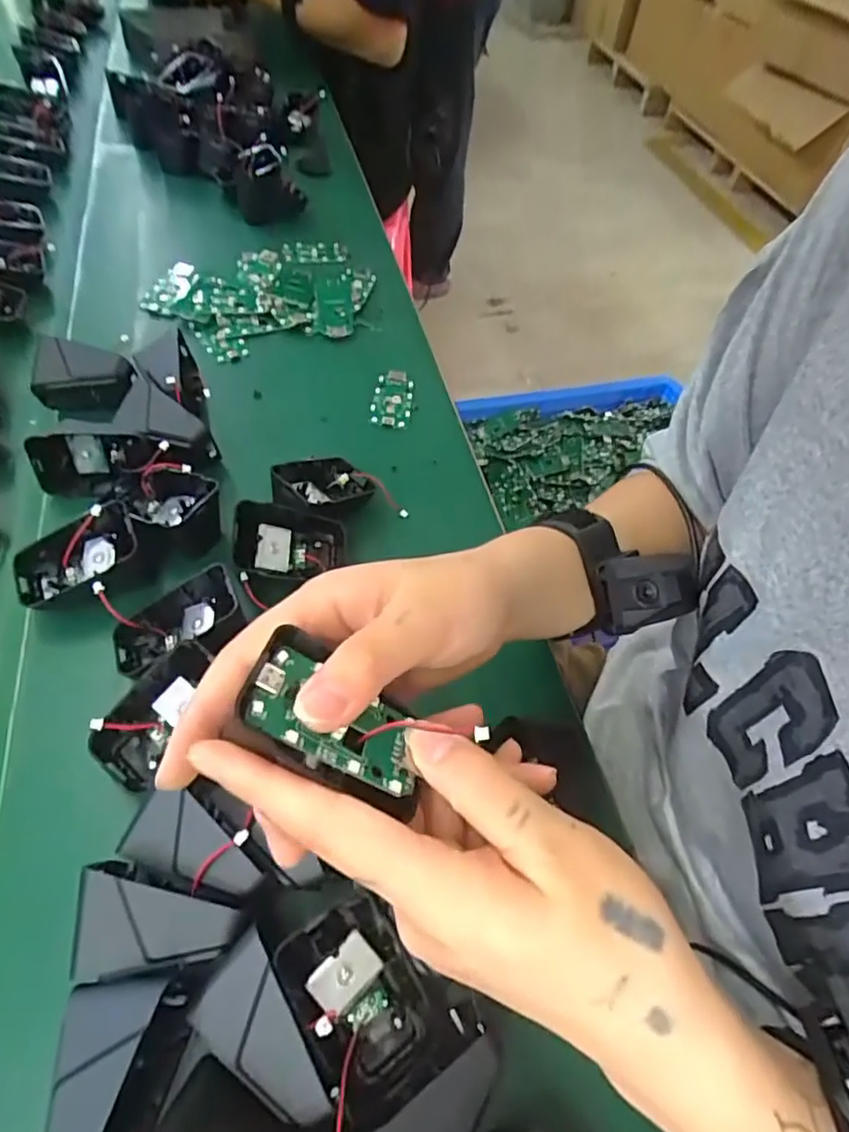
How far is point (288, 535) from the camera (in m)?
0.362
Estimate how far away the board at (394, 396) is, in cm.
49.5
